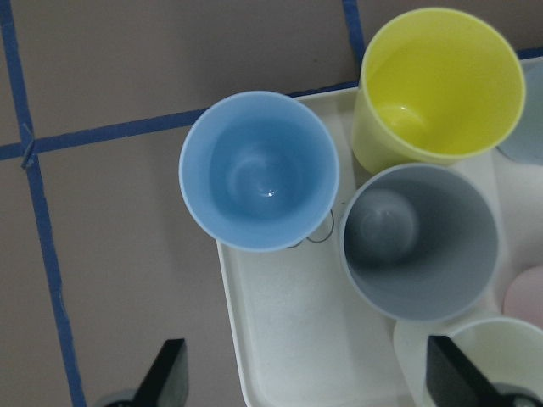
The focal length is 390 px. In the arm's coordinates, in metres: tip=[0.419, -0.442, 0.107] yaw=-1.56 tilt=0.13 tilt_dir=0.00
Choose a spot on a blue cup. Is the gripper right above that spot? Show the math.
Blue cup: pixel (259, 170)
Where the gripper would land: (293, 291)
Offset right in the picture ~ -0.021 m
Offset up in the picture ~ 0.082 m
Picture right, in the arm's axes = (cos(yaw), sin(yaw)) = (cos(-1.56), sin(-1.56)) = (0.011, -1.000)
Picture up, in the arm's axes = (-sin(yaw), cos(yaw)) = (1.000, 0.011)
Move = offset right * picture right + offset up * picture up = -0.021 * (0.011, -1.000) + 0.082 * (1.000, 0.011) = (0.082, 0.022) m
Target = tip + move = (0.419, -0.442) + (0.082, 0.022) = (0.501, -0.420) m
Length of the move = sqrt(0.082**2 + 0.022**2) = 0.085 m
Lined up (within 0.02 m)? 0.085 >= 0.02, so no
